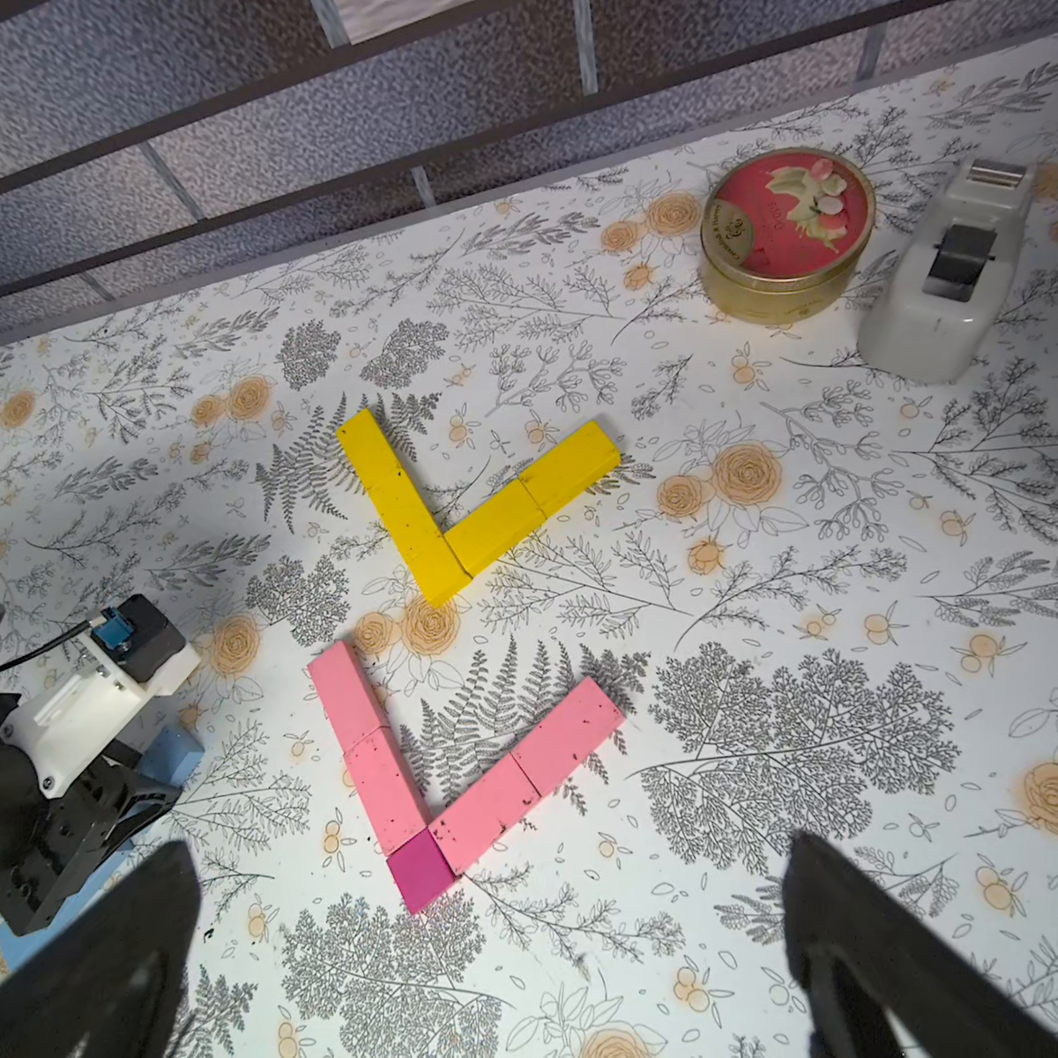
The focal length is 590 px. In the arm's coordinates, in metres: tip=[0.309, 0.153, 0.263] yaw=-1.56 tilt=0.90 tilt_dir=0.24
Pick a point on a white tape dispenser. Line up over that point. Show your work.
White tape dispenser: at (939, 276)
Going straight down, the gripper lands at: (618, 824)
Offset right in the picture ≈ 0.201 m
Offset up in the picture ≈ 0.265 m
Picture right, in the arm's axes = (cos(yaw), sin(yaw)) = (cos(-1.56), sin(-1.56)) = (0.011, -1.000)
Picture up, in the arm's axes = (-sin(yaw), cos(yaw)) = (1.000, 0.011)
Move = offset right × picture right + offset up × picture up = 0.201 × (0.011, -1.000) + 0.265 × (1.000, 0.011) = (0.267, -0.198) m
Goal = tip + move = (0.309, 0.153) + (0.267, -0.198) = (0.576, -0.045) m
Length of the move = √(0.267² + (-0.198)²) = 0.332 m
Lined up already (within 0.02 m)? 0.332 ≥ 0.02, so no
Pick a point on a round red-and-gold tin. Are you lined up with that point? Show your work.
Round red-and-gold tin: at (786, 228)
Going straight down, the gripper lands at: (618, 824)
Offset right in the picture ≈ 0.131 m
Offset up in the picture ≈ 0.321 m
Picture right, in the arm's axes = (cos(yaw), sin(yaw)) = (cos(-1.56), sin(-1.56)) = (0.011, -1.000)
Picture up, in the arm's axes = (-sin(yaw), cos(yaw)) = (1.000, 0.011)
Move = offset right × picture right + offset up × picture up = 0.131 × (0.011, -1.000) + 0.321 × (1.000, 0.011) = (0.322, -0.127) m
Goal = tip + move = (0.309, 0.153) + (0.322, -0.127) = (0.631, 0.026) m
Length of the move = √(0.322² + (-0.127)²) = 0.346 m
Lined up (within 0.02 m)? 0.346 ≥ 0.02, so no
